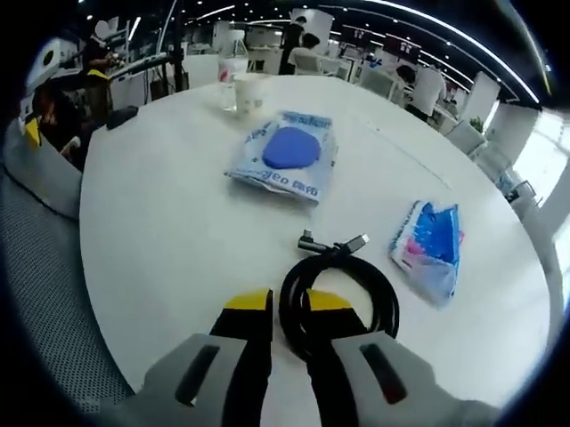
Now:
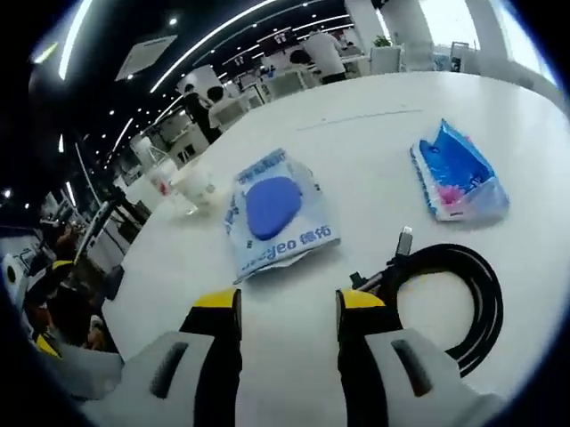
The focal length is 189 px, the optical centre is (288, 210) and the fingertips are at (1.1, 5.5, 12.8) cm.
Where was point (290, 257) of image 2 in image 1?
[277, 188]
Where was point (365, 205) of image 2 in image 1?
[353, 201]
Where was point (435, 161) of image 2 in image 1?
[425, 223]
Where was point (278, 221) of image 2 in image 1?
[286, 162]
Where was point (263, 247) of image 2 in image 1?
[263, 168]
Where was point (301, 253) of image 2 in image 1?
[286, 191]
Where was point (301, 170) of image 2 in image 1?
[331, 144]
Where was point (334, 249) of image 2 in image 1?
[309, 208]
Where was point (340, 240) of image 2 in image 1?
[318, 205]
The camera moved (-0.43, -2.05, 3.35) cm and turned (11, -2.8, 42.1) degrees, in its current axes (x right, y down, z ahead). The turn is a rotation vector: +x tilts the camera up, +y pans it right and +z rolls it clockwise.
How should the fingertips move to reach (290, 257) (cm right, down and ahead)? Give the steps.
Same point in image 1: (277, 188)
Lens distortion: too large to triangulate
Depth ≈ 16.8 cm
Right of the camera ≈ 0.3 cm
Down from the camera ≈ 4.4 cm
Offset = (right, down, depth) - fingertips = (0.3, 4.4, 16.8) - (1.1, 5.5, 12.8) = (-0.8, -1.1, 4.0) cm
Would closing now pinch that exact spot? no
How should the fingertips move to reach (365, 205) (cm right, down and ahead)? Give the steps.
Same point in image 1: (353, 201)
Lens distortion: too large to triangulate
Depth ≈ 18.8 cm
Right of the camera ≈ 8.2 cm
Down from the camera ≈ -0.5 cm
Offset = (right, down, depth) - fingertips = (8.2, -0.5, 18.8) - (1.1, 5.5, 12.8) = (7.1, -6.0, 6.0) cm
Would closing now pinch that exact spot? no
